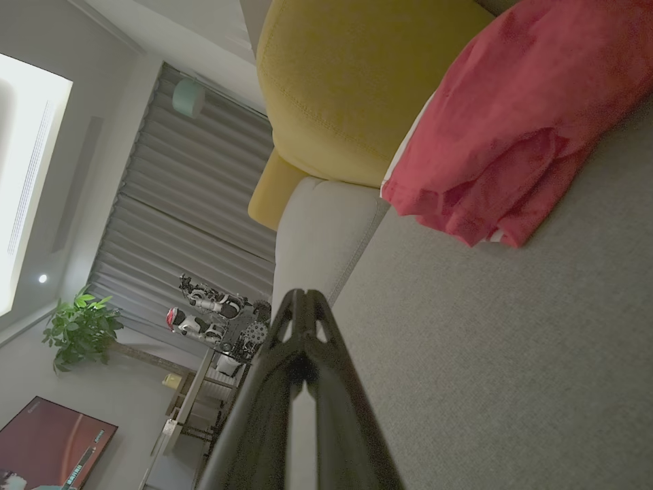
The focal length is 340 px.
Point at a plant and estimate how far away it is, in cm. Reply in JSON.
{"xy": [85, 324], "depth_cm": 322.3}
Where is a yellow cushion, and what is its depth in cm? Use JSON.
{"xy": [357, 55], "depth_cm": 53.6}
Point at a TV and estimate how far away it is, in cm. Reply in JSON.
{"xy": [39, 456], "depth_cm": 227.9}
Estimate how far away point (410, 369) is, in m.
0.264
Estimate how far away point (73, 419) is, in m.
2.656
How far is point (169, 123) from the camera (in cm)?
356.0
